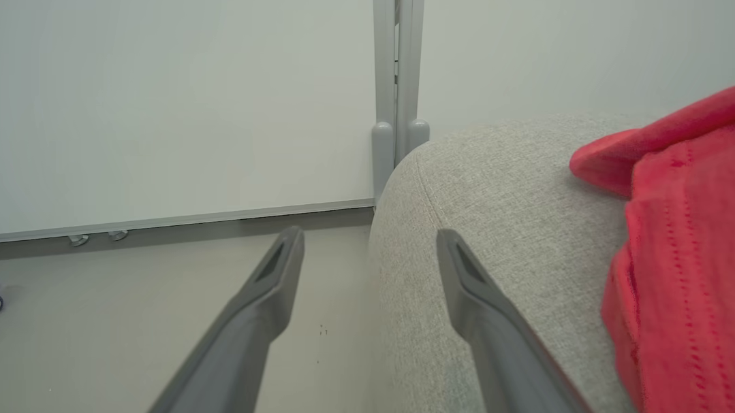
Question: Range to pixel 319,250? I need it in meters.
Answer: 0.66

Question: Compared with the red jersey seen at 706,272, is the seat seen at 501,238 closer to the camera?
Answer: No.

Question: Measure the seat seen at 501,238 to the red jersey seen at 706,272, straight line. I need it in meters.
Answer: 0.08

Question: Which lies at the greater depth: pixel 550,156 or the grey post seen at 398,68?
Answer: grey post seen at 398,68

Question: How far does pixel 717,114 lie from the point of view of this shot? I need it in meters.
Answer: 0.11

Question: Do you think pixel 530,140 or pixel 21,165 is closer to the camera?
Answer: pixel 530,140

